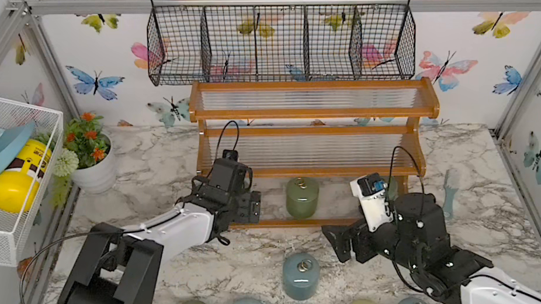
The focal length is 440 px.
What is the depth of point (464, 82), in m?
1.141
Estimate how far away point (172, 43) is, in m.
1.012
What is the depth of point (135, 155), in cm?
119.0
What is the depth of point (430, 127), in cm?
125.3
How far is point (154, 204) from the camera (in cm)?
108.7
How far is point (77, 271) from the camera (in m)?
0.525
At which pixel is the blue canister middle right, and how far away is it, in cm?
(301, 270), 87.3 cm
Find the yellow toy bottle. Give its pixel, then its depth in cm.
(14, 191), 71.0 cm
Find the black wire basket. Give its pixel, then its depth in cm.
(205, 43), 100.8 cm
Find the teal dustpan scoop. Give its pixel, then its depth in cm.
(16, 137), 71.0 cm
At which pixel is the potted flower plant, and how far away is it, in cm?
(87, 156), 103.1 cm
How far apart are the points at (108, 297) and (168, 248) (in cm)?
10.6
